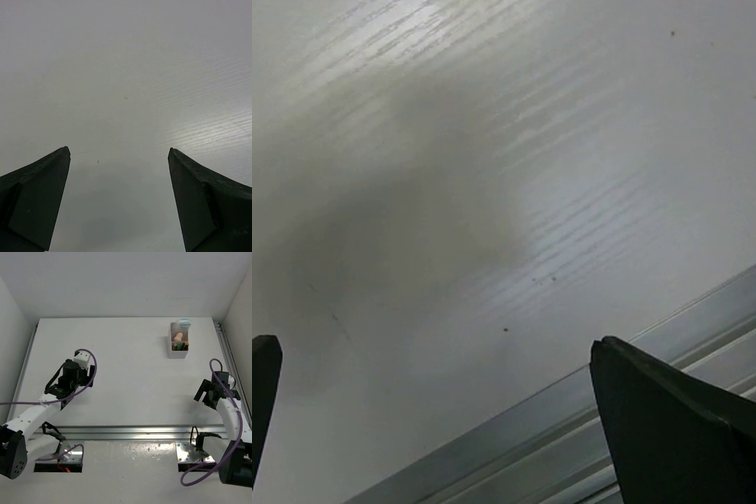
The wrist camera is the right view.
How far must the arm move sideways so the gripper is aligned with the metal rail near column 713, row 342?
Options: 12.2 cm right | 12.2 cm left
12.2 cm right
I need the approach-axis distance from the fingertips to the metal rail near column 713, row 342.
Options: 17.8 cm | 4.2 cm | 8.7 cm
4.2 cm
